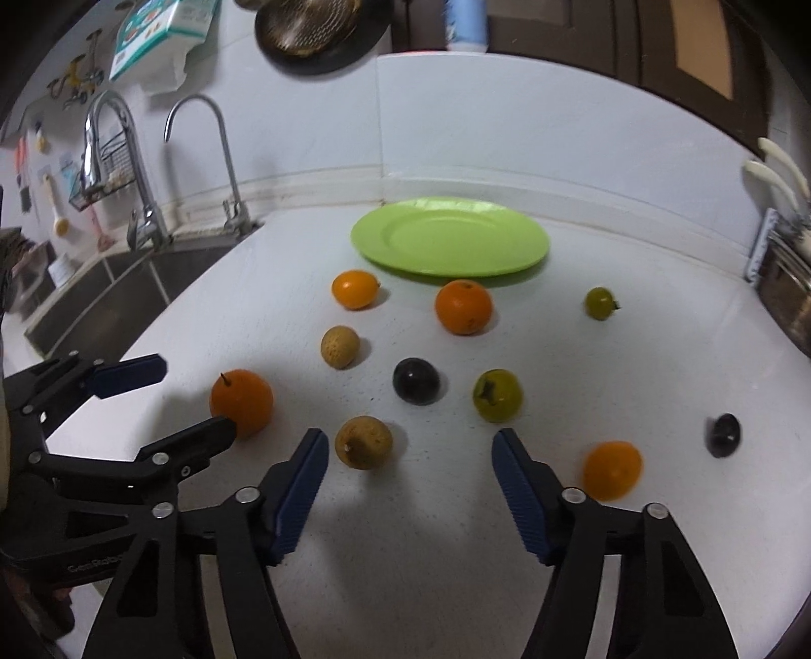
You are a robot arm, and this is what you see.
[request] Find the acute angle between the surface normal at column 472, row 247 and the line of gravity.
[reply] 1°
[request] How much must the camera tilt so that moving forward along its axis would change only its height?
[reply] 49°
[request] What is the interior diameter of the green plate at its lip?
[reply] 19.4 cm
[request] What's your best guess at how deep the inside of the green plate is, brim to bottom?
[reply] 1.5 cm
